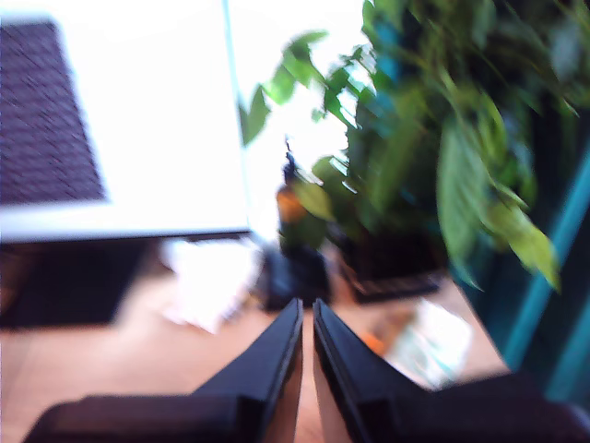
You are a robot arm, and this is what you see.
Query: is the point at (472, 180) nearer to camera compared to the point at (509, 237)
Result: Yes.
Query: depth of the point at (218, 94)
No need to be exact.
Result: 41 cm.
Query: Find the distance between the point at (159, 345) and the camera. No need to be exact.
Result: 51 cm.
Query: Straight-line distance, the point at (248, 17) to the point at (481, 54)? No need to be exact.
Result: 24 cm.
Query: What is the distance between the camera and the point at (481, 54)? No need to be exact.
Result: 42 cm.
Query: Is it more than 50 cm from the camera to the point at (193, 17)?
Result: No.
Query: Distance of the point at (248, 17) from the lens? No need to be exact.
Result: 42 cm.
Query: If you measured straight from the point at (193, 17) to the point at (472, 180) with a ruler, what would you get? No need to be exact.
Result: 28 cm.
